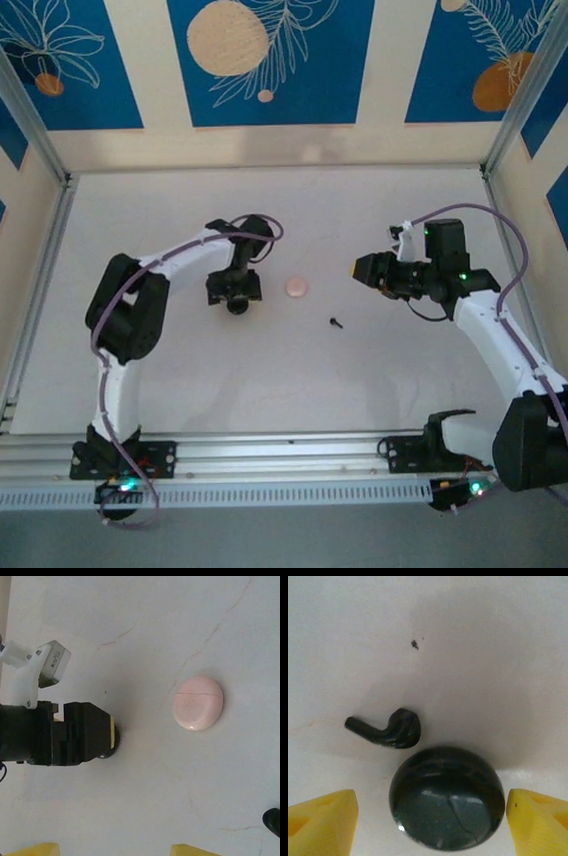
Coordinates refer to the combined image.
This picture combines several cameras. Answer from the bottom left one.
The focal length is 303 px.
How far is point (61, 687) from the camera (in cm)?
50.1
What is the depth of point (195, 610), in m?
0.299
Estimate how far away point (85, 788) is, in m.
0.426
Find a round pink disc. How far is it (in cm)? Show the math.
Pixel: (198, 703)
Opposite edges: (185, 728), (211, 677)
Apparent size = √((211 − 185)² + (728 − 677)²) = 57 px
Real size ≈ 5.0 cm
Depth = focal length × real size / apparent size = 303 × 5.0 / 57 = 26.6 cm
